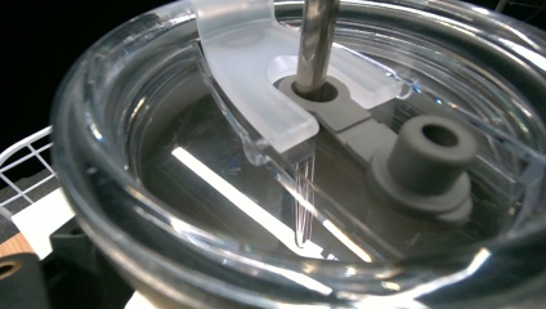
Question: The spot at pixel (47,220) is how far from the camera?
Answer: 8.4 in

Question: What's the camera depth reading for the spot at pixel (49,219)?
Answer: 8.4 in

